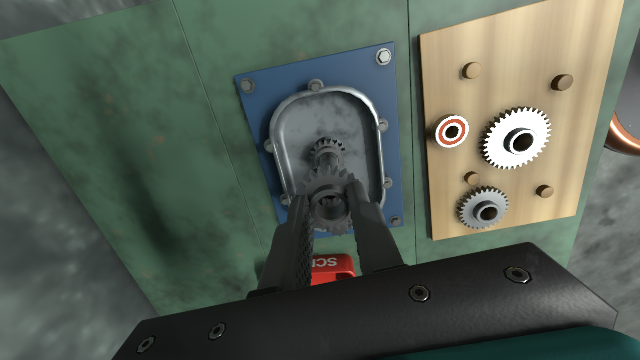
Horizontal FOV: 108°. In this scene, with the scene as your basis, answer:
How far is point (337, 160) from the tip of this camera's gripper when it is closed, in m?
0.066

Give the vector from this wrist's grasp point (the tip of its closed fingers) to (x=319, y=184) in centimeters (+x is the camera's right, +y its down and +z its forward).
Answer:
(-0.7, -1.1, -0.5)

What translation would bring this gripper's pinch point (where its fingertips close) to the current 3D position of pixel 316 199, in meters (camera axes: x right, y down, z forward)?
(-0.008, -0.002, -0.010)

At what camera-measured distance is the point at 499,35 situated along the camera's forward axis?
0.206 m

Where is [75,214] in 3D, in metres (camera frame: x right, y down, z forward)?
(-0.295, 0.042, 0.286)

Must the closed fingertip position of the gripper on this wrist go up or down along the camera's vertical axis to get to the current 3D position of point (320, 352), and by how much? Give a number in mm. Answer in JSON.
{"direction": "down", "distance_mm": 21}

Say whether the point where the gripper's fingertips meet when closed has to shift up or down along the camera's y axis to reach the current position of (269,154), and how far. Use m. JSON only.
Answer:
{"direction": "up", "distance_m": 0.042}

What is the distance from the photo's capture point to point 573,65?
21.4cm

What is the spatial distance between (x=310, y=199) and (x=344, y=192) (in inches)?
0.85

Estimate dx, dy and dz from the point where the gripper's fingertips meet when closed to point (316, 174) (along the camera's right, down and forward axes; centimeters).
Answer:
(-0.8, -1.8, -0.1)

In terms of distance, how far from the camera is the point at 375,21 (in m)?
0.209

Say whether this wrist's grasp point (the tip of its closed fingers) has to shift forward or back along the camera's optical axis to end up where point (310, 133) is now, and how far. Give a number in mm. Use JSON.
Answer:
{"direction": "forward", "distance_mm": 83}

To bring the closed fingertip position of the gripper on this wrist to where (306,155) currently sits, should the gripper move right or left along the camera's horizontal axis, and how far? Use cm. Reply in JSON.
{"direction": "left", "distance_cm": 2.0}

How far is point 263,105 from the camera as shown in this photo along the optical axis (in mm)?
232

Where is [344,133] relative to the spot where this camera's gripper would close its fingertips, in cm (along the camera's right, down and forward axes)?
(1.8, -6.0, 8.3)

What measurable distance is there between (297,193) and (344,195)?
31 mm

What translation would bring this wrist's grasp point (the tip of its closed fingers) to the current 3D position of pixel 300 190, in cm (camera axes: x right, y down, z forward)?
(-1.9, -0.8, -0.3)

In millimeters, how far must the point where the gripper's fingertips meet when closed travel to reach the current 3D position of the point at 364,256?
67

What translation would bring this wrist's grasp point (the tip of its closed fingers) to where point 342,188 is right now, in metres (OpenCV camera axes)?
(0.008, -0.009, -0.004)

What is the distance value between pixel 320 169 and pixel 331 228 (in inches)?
1.66
